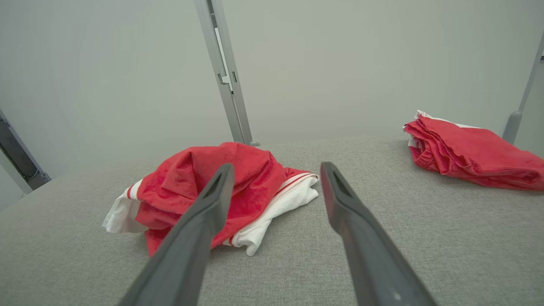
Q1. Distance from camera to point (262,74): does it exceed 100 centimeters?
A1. no

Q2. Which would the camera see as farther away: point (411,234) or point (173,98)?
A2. point (173,98)

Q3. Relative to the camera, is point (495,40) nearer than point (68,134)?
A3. yes

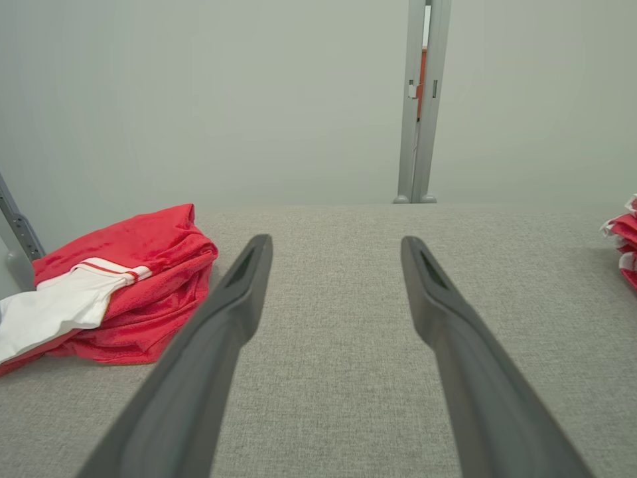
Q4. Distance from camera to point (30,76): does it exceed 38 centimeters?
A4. yes

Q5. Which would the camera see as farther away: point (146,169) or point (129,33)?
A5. point (146,169)

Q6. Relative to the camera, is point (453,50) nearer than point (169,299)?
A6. no

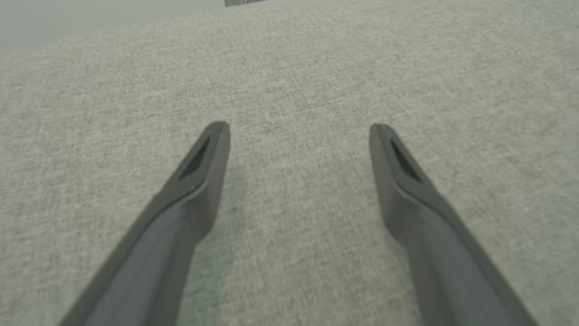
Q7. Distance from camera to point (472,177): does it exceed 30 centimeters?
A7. no

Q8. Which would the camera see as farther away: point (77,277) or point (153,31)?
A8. point (153,31)

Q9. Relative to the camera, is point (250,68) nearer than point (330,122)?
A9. no

